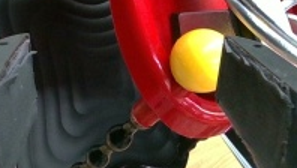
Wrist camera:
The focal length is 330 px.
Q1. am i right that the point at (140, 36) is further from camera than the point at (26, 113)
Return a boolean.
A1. True

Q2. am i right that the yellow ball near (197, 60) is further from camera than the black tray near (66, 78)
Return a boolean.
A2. False

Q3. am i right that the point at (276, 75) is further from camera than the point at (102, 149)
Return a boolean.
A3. False

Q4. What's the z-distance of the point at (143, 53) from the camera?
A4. Around 171mm.

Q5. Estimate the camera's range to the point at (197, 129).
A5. Around 193mm.

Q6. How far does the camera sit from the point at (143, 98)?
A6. Around 180mm.

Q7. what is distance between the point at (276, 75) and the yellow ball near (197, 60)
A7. Around 77mm.

